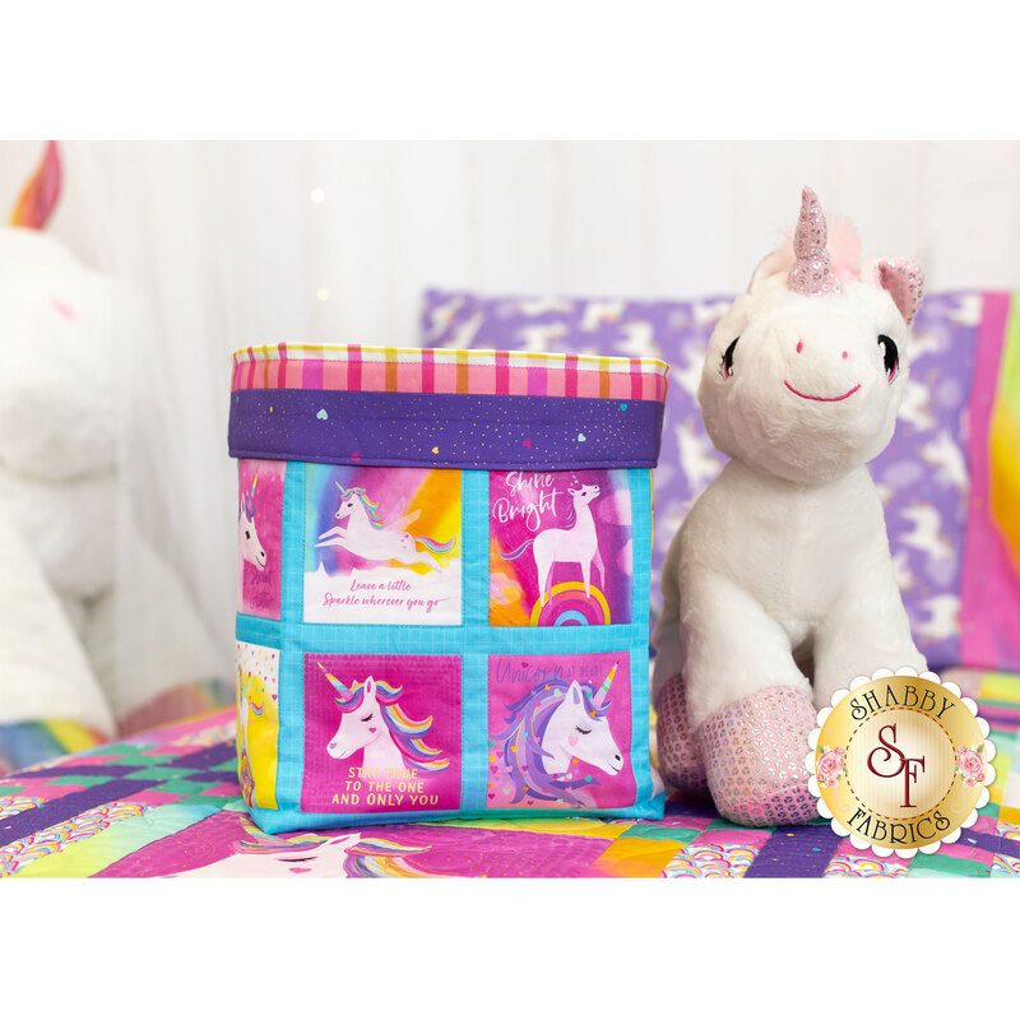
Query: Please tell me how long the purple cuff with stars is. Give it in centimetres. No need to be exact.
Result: Probably 21 centimetres.
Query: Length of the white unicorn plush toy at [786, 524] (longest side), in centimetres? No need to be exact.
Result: It measures roughly 31 centimetres.
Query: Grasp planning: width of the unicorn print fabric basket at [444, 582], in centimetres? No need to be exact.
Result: Something like 23 centimetres.
